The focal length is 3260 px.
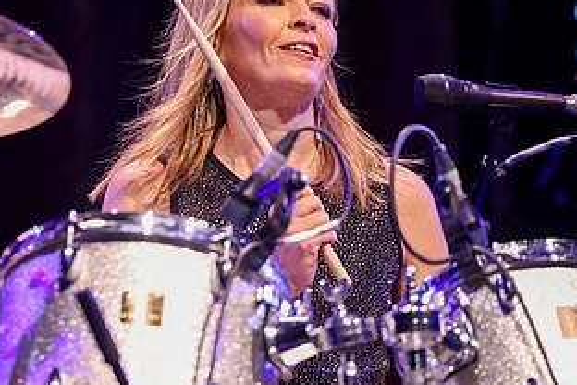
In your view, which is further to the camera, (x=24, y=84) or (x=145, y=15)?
(x=145, y=15)

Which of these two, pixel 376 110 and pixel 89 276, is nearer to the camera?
pixel 89 276

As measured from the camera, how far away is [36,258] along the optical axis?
5.14 m

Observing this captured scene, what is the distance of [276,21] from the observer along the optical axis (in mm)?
7552

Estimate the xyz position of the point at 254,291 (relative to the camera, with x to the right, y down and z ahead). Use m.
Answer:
(-0.05, 0.16, 5.16)

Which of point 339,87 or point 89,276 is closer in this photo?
point 89,276

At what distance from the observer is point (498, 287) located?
17.3 ft

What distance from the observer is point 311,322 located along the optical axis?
514 cm

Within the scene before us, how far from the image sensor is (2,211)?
9.36 meters

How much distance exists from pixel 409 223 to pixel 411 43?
264 centimetres

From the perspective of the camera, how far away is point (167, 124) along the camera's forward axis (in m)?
7.71

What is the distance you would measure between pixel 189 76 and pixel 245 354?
286cm

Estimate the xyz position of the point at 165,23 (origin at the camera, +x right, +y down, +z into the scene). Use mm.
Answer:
(-367, -504, 9708)

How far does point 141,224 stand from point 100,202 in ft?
11.6

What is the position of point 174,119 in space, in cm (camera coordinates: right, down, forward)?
(-27, -17, 773)

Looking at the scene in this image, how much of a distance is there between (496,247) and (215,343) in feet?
2.28

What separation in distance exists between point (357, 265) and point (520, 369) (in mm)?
1970

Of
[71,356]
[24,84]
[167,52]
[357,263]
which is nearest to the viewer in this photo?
[71,356]

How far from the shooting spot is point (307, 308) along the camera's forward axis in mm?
5375

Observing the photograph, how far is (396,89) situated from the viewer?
9882mm

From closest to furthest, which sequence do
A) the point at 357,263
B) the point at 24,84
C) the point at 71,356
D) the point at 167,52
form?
the point at 71,356
the point at 24,84
the point at 357,263
the point at 167,52

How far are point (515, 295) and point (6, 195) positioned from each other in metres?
4.28

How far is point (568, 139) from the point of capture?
6.20 m
